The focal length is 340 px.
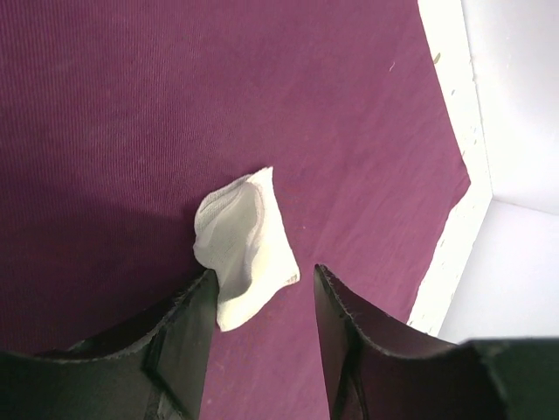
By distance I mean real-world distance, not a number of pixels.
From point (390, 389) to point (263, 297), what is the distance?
0.391 ft

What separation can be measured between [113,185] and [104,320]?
48mm

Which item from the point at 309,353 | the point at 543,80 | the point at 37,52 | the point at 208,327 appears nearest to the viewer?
the point at 37,52

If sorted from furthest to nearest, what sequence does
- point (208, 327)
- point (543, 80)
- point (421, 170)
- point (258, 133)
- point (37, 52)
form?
point (543, 80), point (421, 170), point (258, 133), point (208, 327), point (37, 52)

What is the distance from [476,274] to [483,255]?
5.1 centimetres

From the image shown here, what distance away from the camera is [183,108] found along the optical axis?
4.58 inches

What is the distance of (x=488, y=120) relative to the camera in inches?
18.60

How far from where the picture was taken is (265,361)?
0.689ft

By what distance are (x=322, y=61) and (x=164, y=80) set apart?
86mm

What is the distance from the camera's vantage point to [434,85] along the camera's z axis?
28.9cm

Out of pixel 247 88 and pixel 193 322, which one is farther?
pixel 247 88

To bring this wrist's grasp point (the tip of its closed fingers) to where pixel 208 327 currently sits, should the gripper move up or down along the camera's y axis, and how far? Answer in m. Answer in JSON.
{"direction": "down", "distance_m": 0.018}

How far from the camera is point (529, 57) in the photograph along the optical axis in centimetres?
32.4

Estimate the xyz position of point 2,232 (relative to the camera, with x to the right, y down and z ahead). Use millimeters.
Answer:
(-73, 5, 87)

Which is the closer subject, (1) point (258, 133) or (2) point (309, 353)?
(1) point (258, 133)

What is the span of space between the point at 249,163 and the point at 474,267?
864mm

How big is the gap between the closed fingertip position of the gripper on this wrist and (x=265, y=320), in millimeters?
61

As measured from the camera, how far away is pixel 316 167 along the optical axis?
0.619ft

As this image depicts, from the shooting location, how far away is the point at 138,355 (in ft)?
0.21

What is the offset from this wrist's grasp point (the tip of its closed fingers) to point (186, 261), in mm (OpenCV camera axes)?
(-32, -5, -11)

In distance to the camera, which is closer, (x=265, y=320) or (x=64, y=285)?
(x=64, y=285)

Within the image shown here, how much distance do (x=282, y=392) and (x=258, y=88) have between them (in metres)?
0.21

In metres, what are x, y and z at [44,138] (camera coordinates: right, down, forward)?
(-0.063, -0.019, 0.088)

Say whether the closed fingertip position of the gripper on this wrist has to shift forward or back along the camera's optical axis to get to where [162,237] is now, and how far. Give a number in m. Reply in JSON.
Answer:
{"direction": "back", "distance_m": 0.023}

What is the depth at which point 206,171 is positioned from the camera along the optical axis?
13.2 centimetres

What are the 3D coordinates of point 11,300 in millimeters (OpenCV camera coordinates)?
(-76, 24, 93)

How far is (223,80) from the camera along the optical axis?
125 mm
